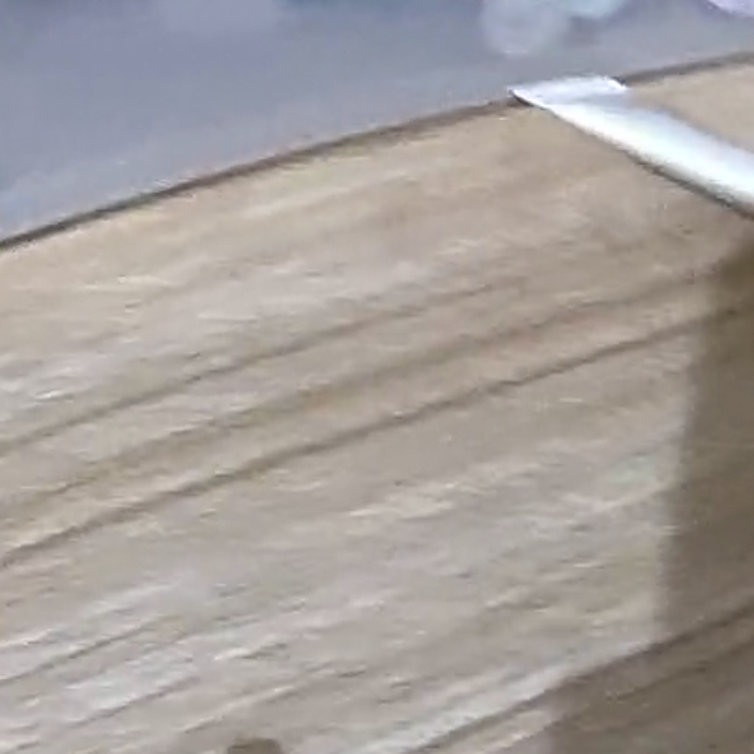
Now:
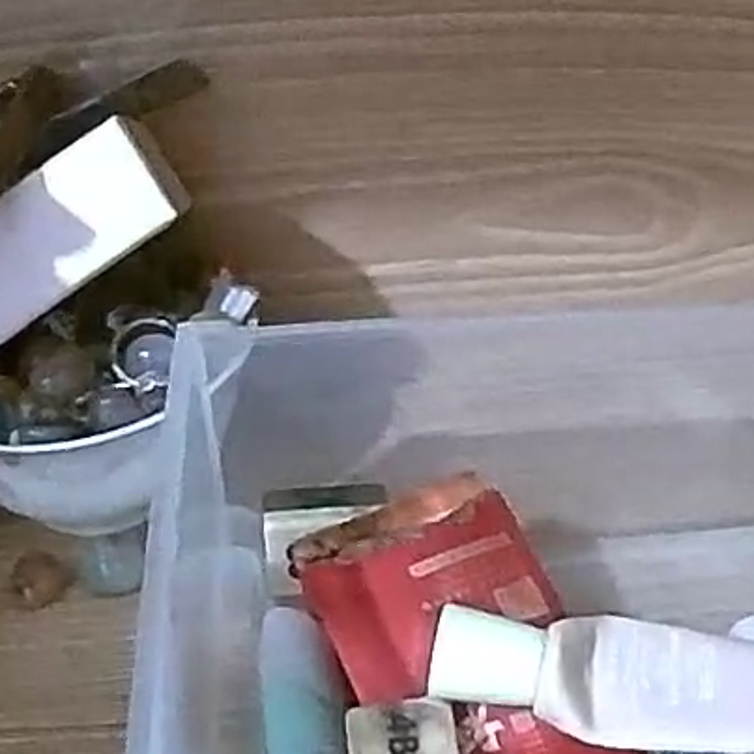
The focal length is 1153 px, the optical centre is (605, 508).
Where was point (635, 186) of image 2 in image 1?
out of view
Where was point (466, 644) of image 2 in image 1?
out of view
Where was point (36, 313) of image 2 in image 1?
out of view
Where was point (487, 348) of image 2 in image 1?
out of view
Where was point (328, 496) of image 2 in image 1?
out of view
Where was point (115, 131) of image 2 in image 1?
out of view
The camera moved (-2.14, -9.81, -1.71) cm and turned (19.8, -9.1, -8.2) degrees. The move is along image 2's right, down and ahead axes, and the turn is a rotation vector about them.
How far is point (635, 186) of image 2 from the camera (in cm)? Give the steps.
In image 1: out of view, so can't triangulate
Depth by eye ≈ 39.1 cm
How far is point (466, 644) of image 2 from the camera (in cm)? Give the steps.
In image 1: out of view, so can't triangulate
Depth by eye ≈ 24.7 cm
